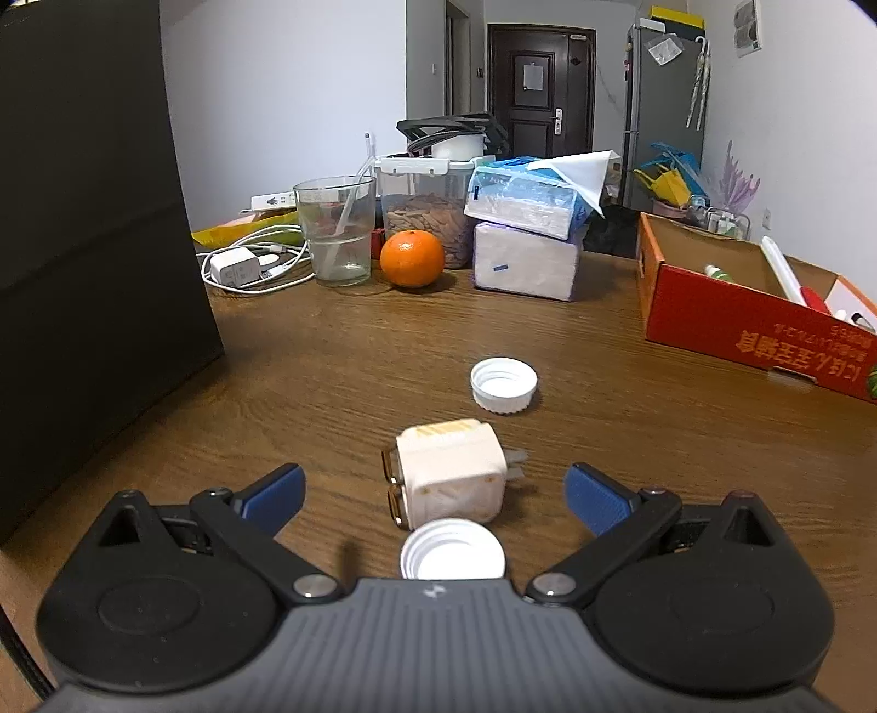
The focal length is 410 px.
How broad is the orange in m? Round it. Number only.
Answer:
0.06
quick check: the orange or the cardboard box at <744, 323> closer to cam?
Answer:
cardboard box
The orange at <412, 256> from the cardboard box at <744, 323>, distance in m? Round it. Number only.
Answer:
0.31
